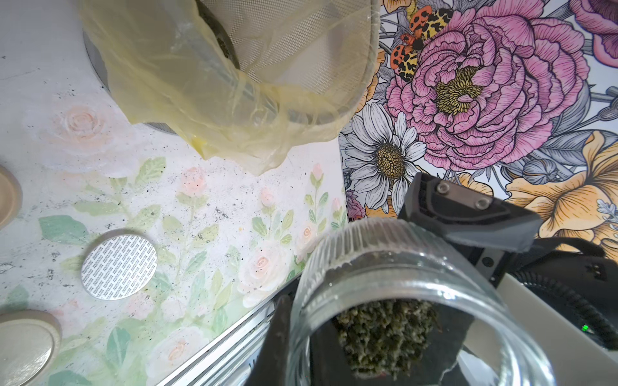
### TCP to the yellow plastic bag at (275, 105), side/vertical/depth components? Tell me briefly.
Looks like 2 cm left, 7 cm up and 8 cm forward.

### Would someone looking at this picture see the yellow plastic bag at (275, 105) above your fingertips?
Yes.

